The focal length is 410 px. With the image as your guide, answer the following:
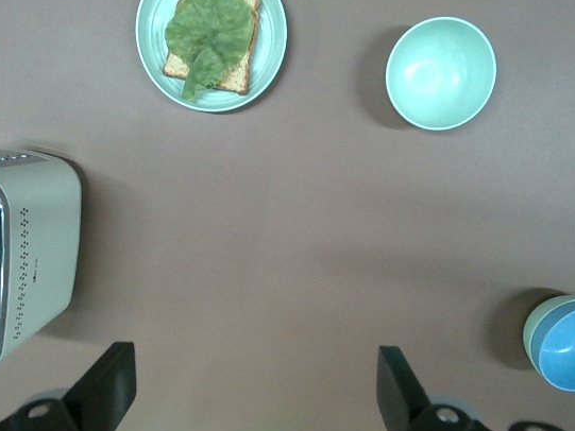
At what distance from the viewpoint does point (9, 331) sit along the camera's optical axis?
484mm

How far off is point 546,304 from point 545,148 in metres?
0.224

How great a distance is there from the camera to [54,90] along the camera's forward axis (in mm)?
578

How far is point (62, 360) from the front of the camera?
2.186ft

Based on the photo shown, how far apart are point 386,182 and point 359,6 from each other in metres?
0.240

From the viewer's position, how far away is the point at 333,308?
63.5 cm

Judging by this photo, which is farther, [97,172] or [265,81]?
[97,172]

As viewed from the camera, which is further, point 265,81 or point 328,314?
point 328,314

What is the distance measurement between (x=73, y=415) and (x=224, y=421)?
0.640 meters

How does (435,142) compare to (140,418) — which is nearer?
(435,142)

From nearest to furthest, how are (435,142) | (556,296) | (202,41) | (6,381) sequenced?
(202,41) → (435,142) → (556,296) → (6,381)

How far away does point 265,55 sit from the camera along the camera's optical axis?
0.555 m

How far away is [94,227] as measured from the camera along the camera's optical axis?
2.030 feet

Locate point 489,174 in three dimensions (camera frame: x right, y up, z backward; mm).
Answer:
(287, 58, -587)

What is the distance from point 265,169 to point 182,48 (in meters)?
0.195

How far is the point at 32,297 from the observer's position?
513 mm

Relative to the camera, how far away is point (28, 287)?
49.9 centimetres

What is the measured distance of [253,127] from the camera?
582 mm

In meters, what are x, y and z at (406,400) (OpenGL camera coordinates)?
(0.033, -0.052, -0.115)

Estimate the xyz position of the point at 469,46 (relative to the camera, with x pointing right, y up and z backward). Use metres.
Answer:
(0.230, 0.215, -0.519)

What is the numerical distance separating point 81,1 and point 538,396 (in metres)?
0.902

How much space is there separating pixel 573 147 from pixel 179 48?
1.828 feet

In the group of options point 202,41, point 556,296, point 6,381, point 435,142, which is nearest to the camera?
point 202,41
